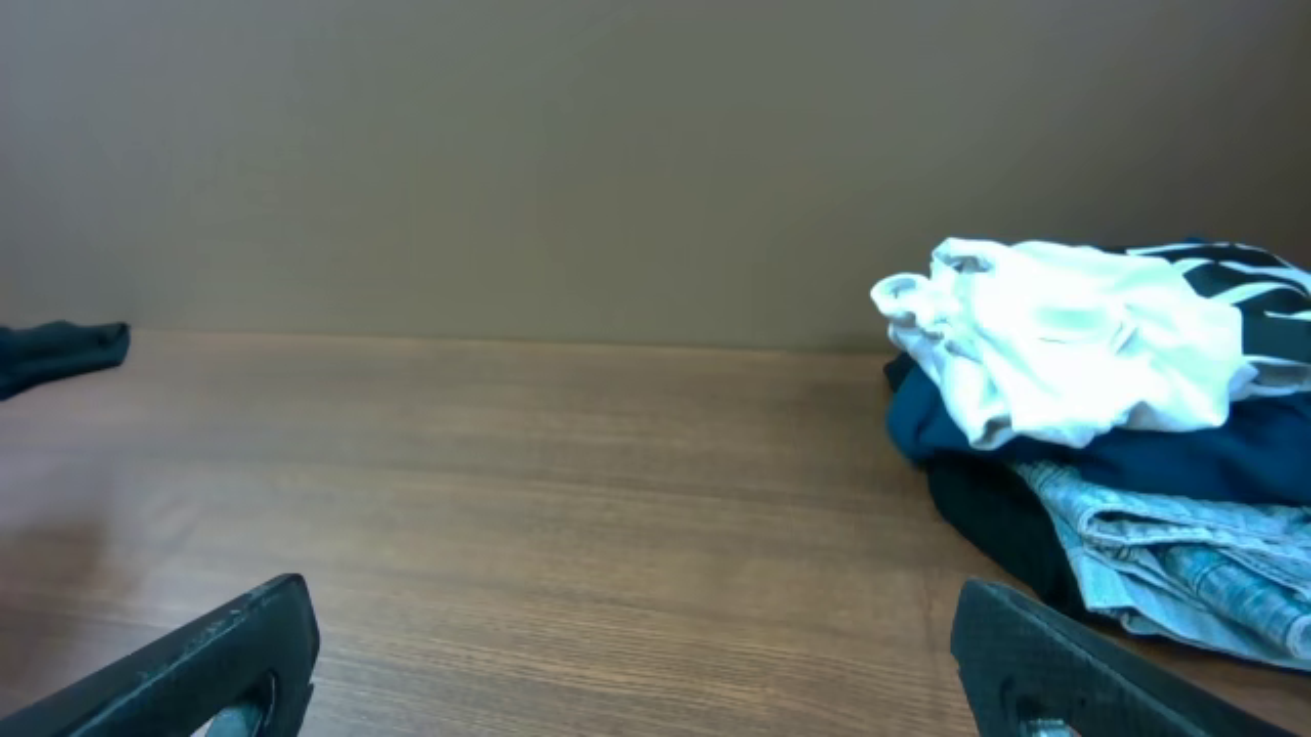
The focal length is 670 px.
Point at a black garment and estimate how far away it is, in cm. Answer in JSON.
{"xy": [986, 500], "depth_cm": 36.9}
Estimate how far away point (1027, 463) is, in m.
0.342
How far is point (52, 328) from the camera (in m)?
0.693
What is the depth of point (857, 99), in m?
0.513
